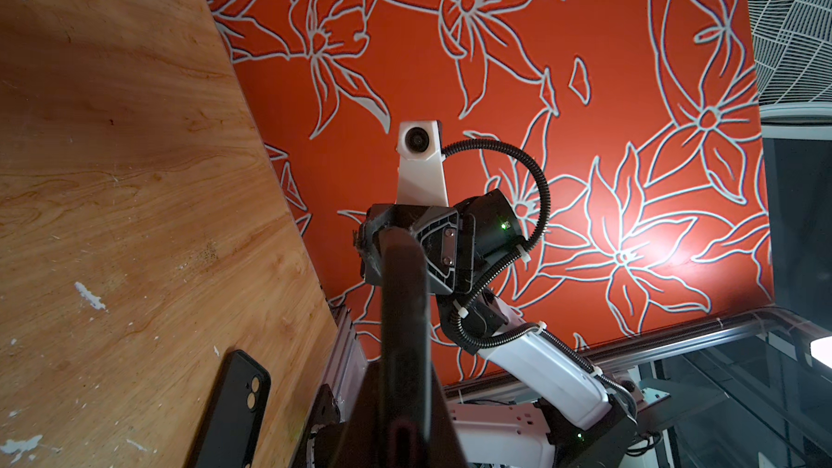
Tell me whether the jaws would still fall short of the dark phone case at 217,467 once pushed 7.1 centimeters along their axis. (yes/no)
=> yes
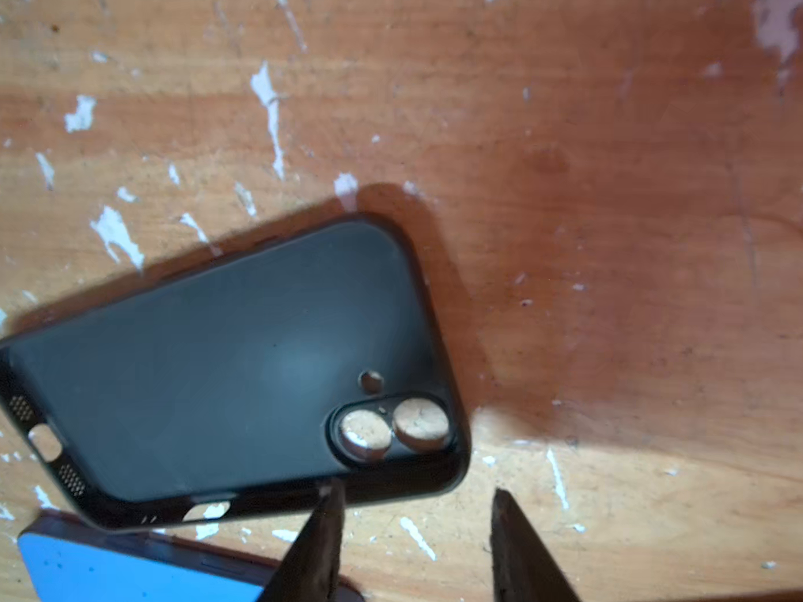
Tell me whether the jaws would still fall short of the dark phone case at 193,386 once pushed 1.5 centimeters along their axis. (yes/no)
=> yes
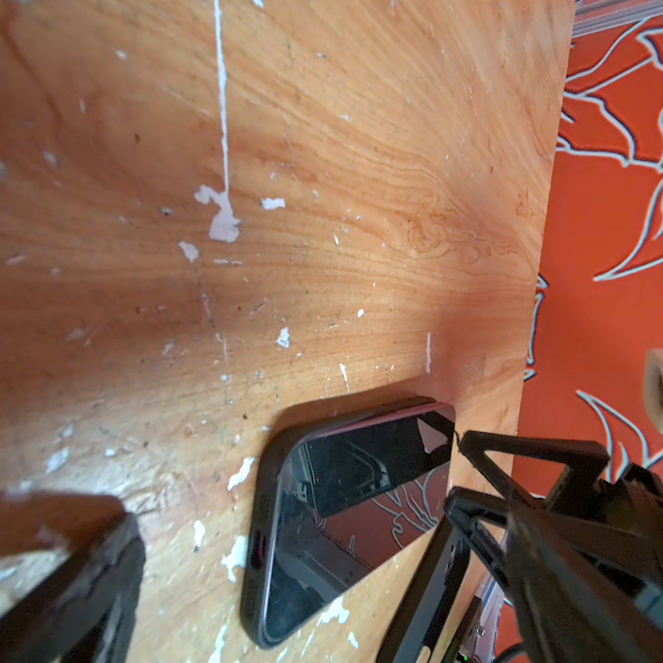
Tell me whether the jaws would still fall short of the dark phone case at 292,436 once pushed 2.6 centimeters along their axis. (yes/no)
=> yes
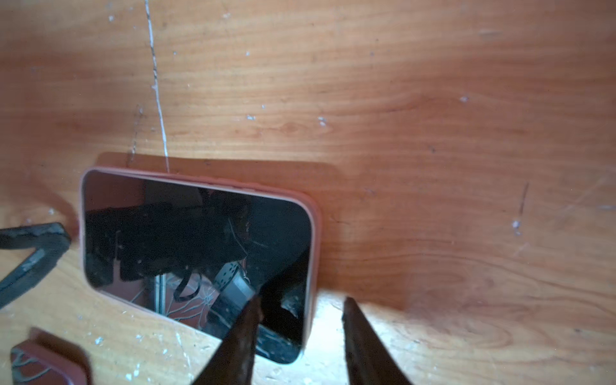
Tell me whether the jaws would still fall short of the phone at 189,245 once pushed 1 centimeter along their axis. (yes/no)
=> yes
